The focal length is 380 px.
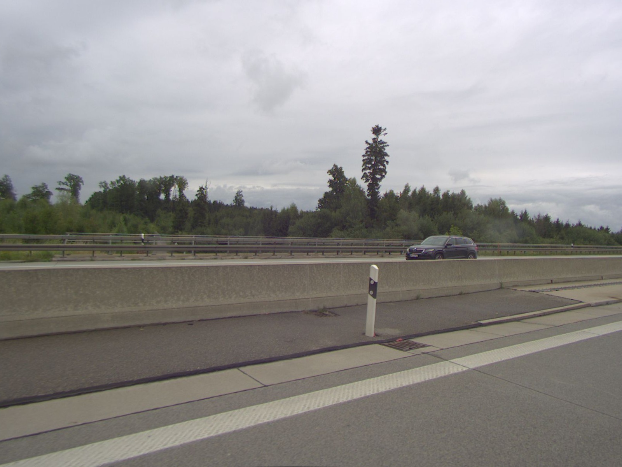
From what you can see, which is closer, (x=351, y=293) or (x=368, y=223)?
(x=351, y=293)

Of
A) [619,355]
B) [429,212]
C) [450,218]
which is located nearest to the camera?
[619,355]

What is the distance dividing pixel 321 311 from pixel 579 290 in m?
8.06

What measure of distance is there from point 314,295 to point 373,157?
73.6 metres

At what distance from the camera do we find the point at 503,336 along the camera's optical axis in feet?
19.4

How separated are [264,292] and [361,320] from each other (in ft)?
6.79

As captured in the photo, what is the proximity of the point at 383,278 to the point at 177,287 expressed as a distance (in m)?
4.69

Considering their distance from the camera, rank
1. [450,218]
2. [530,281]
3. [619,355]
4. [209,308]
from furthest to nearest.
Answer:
[450,218], [530,281], [209,308], [619,355]

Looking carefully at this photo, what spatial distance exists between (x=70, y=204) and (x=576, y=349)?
3448 inches

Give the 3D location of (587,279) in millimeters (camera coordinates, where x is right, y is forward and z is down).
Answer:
(9562, 13677, 1535)

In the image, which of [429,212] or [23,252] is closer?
[23,252]

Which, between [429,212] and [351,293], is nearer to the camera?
[351,293]

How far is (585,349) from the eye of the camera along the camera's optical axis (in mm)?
5453

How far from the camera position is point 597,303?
954 centimetres

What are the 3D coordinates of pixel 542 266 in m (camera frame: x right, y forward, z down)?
(7.68, 13.08, 1.05)

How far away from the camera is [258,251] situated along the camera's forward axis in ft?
84.1

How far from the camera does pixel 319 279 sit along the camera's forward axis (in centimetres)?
791

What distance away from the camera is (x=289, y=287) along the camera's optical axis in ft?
24.6

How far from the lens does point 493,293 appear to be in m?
10.1

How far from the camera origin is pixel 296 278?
7.58 metres

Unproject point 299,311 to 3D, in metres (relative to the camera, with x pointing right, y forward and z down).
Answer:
(-0.24, 7.41, 1.44)

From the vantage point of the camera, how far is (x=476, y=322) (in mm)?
7127

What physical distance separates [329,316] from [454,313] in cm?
258
